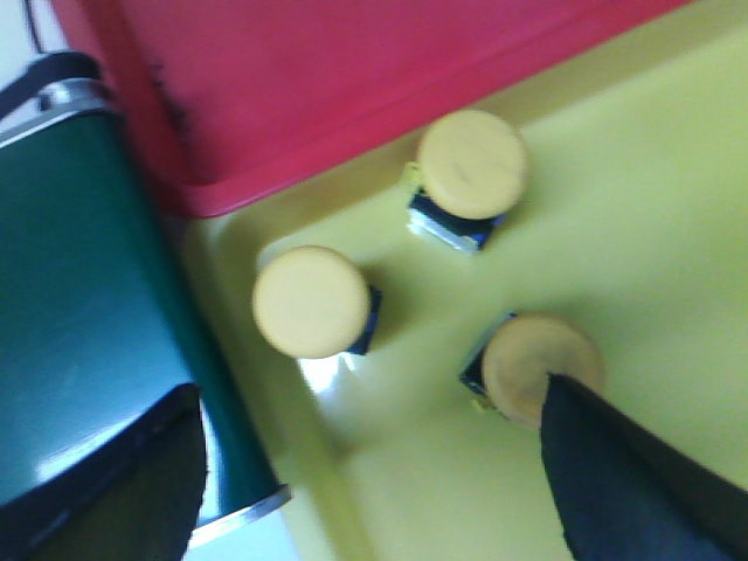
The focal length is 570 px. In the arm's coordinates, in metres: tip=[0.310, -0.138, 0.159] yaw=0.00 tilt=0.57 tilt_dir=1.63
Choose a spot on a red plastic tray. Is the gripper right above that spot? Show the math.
Red plastic tray: pixel (248, 96)
Going straight down, the gripper lands at: (395, 404)
Error right in the picture ≈ -0.068 m
Error up in the picture ≈ 0.151 m
Picture right, in the arm's axes = (cos(yaw), sin(yaw)) = (cos(0.00), sin(0.00)) = (1.000, 0.000)
Picture up, in the arm's axes = (-sin(yaw), cos(yaw)) = (0.000, 1.000)
Move = error right · picture right + error up · picture up = -0.068 · (1.000, 0.000) + 0.151 · (0.000, 1.000) = (-0.068, 0.151) m
Goal = tip + move = (0.310, -0.138) + (-0.068, 0.151) = (0.242, 0.013) m
Length of the move = √((-0.068)² + 0.151²) = 0.166 m
Lined up (within 0.02 m)? 0.166 ≥ 0.02, so no
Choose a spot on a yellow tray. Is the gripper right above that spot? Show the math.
Yellow tray: pixel (624, 240)
Going straight down, the gripper lands at: (395, 404)
Error right in the picture ≈ 0.107 m
Error up in the picture ≈ 0.072 m
Picture right, in the arm's axes = (cos(yaw), sin(yaw)) = (cos(0.00), sin(0.00)) = (1.000, 0.000)
Picture up, in the arm's axes = (-sin(yaw), cos(yaw)) = (0.000, 1.000)
Move = error right · picture right + error up · picture up = 0.107 · (1.000, 0.000) + 0.072 · (0.000, 1.000) = (0.107, 0.072) m
Goal = tip + move = (0.310, -0.138) + (0.107, 0.072) = (0.417, -0.066) m
Length of the move = √(0.107² + 0.072²) = 0.129 m
Lined up (within 0.02 m)? 0.129 ≥ 0.02, so no
